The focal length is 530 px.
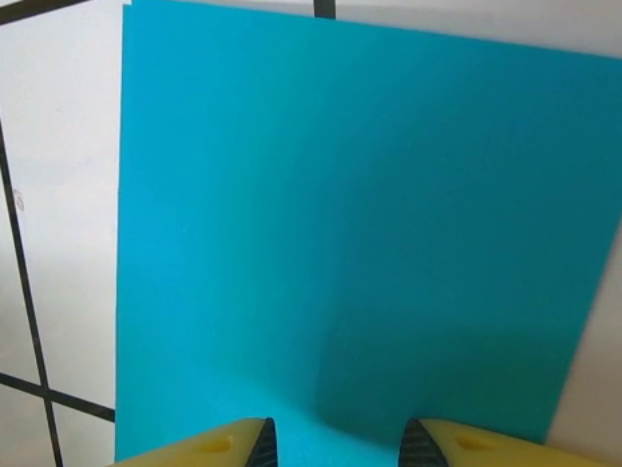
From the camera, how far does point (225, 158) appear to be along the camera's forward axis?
0.101m

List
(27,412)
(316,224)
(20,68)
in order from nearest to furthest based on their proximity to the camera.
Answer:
(316,224) → (20,68) → (27,412)

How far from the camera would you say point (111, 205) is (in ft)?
0.399

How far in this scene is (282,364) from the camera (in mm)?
103

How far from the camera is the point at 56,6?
119mm

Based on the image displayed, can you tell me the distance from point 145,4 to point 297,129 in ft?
0.138

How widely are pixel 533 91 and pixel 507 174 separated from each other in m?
0.012

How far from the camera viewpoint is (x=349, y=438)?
0.317 ft

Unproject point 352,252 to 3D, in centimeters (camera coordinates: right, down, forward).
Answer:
(0.7, 0.3, 9.0)

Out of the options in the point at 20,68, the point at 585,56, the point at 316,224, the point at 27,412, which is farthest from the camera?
the point at 27,412

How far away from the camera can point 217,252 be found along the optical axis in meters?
0.106

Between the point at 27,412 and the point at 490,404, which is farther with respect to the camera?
the point at 27,412

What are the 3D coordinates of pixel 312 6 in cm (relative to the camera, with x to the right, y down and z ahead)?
(0.0, -3.6, 8.5)

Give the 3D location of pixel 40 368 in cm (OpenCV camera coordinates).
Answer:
(-7.7, 3.9, 15.2)

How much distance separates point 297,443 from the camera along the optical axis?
0.104m

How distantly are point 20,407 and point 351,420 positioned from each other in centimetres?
11.9

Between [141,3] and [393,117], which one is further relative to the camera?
[141,3]

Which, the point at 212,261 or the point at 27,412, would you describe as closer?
the point at 212,261

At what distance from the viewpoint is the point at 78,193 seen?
0.418 feet

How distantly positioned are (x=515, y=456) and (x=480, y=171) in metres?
0.040

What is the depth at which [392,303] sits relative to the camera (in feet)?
0.286

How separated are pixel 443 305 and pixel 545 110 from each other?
32 mm

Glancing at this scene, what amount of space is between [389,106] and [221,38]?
35mm
